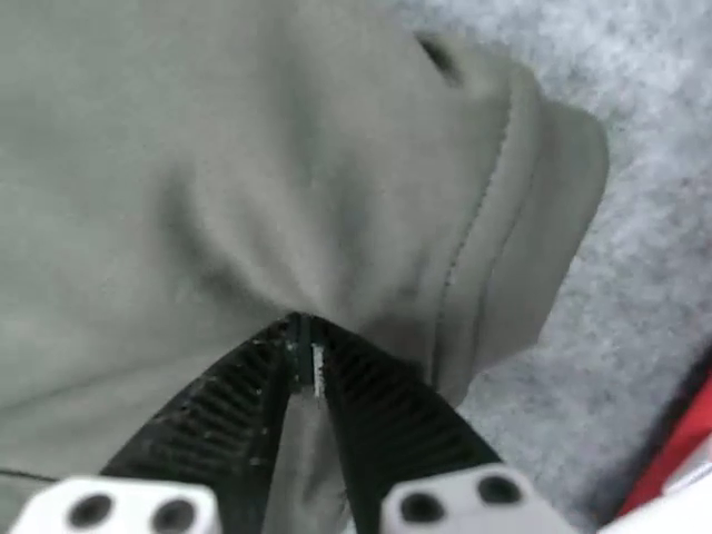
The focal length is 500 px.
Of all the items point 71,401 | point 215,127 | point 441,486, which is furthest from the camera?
point 71,401

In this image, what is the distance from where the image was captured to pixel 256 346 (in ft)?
0.361

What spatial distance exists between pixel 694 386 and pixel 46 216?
0.157 metres

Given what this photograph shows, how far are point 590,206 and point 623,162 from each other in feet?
0.035

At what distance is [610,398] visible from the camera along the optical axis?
0.420ft

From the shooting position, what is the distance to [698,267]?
115mm

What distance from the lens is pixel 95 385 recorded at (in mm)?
120

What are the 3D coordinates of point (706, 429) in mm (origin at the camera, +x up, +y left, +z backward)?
(-38, -81, -114)

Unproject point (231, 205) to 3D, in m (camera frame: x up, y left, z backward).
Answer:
(0.012, 0.025, -0.106)

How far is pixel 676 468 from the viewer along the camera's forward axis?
0.392 ft

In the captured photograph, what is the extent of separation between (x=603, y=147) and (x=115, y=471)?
0.353ft

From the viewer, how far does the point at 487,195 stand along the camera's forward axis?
0.105 metres

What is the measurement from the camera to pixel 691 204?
0.109 metres

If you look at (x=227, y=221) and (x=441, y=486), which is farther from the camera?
(x=227, y=221)

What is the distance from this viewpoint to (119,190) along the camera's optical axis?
10.4cm

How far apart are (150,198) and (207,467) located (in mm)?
54

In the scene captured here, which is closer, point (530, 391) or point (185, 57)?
point (185, 57)

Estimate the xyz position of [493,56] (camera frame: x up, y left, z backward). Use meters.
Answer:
(0.039, -0.027, -0.096)

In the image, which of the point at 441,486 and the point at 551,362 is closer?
the point at 441,486

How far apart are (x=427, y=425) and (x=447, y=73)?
0.066 m

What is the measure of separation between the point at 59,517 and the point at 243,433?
30mm

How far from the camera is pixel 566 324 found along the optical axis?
0.120 m

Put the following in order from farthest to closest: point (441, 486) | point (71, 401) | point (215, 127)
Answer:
1. point (71, 401)
2. point (215, 127)
3. point (441, 486)
